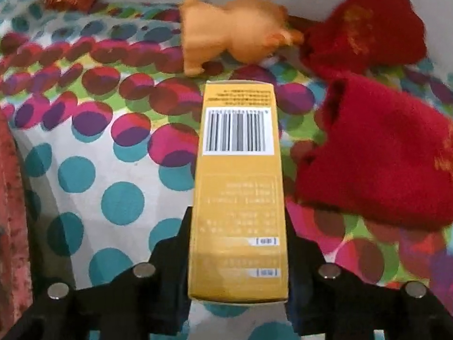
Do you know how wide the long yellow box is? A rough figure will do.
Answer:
3 cm
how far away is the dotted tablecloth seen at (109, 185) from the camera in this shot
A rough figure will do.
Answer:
15 cm
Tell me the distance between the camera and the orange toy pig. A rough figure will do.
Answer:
17 cm
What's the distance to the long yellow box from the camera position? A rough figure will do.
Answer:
9 cm
